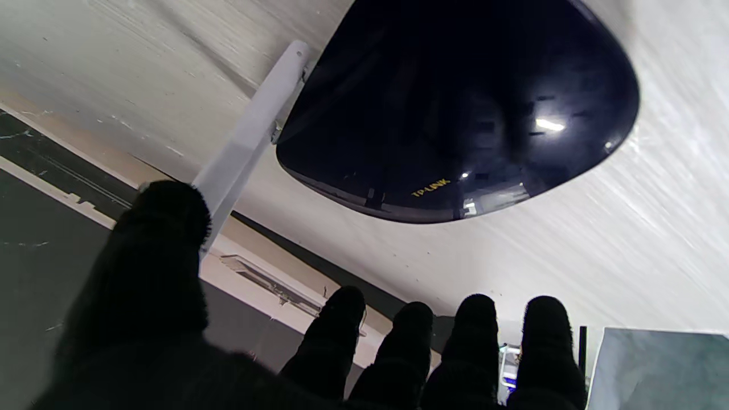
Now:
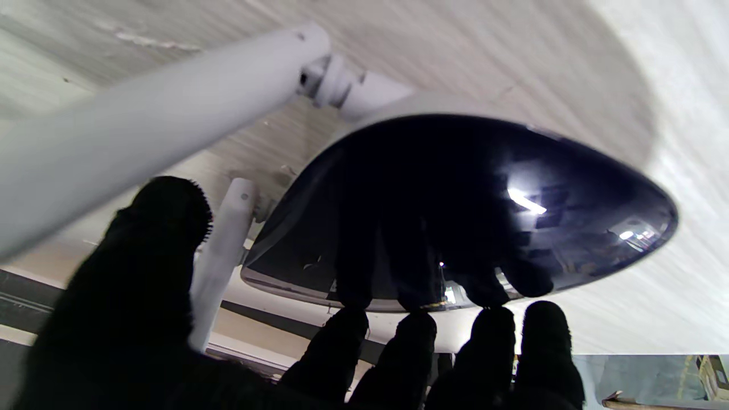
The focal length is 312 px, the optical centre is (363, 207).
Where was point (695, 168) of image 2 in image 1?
[649, 55]
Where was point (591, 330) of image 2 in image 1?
[592, 283]
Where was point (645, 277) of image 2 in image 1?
[633, 202]
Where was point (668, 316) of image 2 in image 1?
[667, 265]
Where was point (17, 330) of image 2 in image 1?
[106, 218]
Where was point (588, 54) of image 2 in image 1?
out of view
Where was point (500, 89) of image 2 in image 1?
out of view
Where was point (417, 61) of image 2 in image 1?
out of view
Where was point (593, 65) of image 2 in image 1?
out of view
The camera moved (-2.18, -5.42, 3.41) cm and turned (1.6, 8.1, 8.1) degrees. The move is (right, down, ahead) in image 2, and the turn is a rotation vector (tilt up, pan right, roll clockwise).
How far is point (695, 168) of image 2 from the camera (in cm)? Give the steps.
Same point in image 1: (649, 55)
Lens distortion: too large to triangulate
Estimated depth ≈ 9.3 cm
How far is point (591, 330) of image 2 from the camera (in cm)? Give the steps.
Same point in image 1: (592, 283)
Lens distortion: small
Without the rotation = (592, 283) rotated by (-1.6, -8.1, -8.1) degrees = (539, 258)
Disparity in y = 258 - 330 = -72 px
Pixels from centre = 258 - 207 = 51 px
Depth = (focal length * move down - pixels from centre * move ahead) / disparity = (312 * (-5.42) - 51 * 3.41) / (-72) = (-1691.04 - 173.91) / (-72) = -1864.95 / (-72) = 25.9 cm
